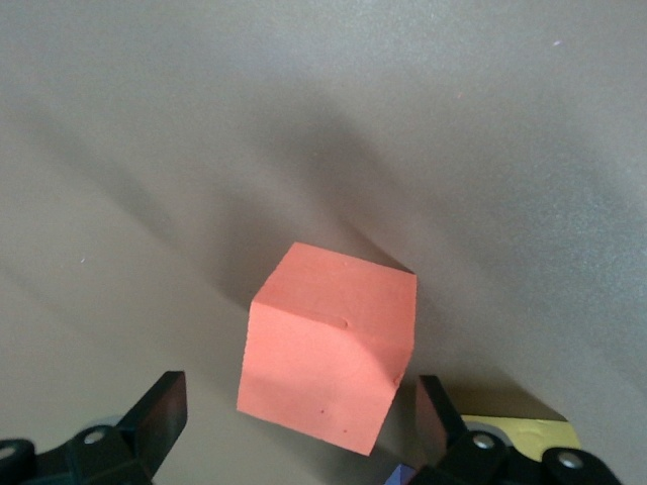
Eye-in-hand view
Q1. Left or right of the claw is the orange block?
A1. right

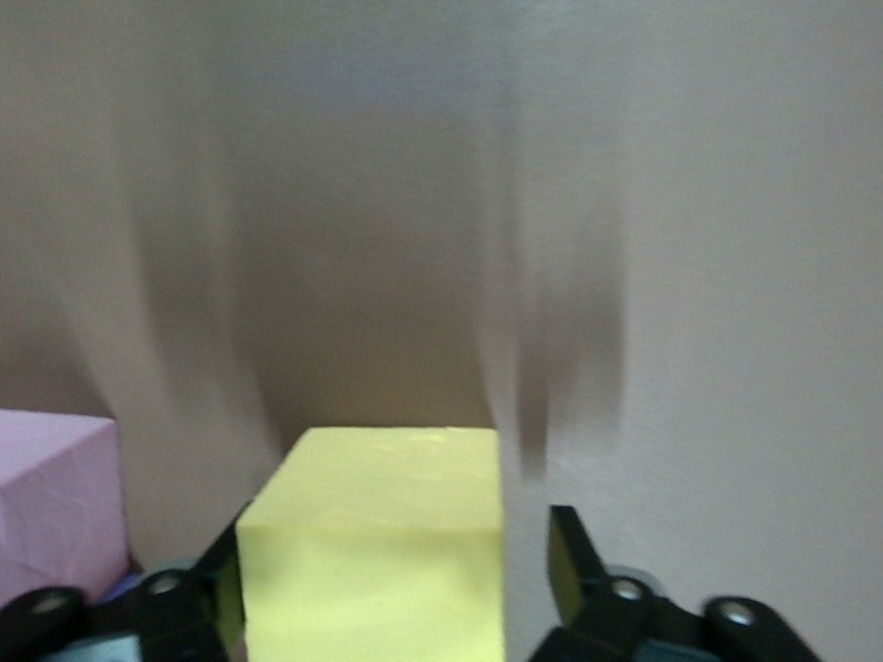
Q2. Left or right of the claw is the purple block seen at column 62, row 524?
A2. left

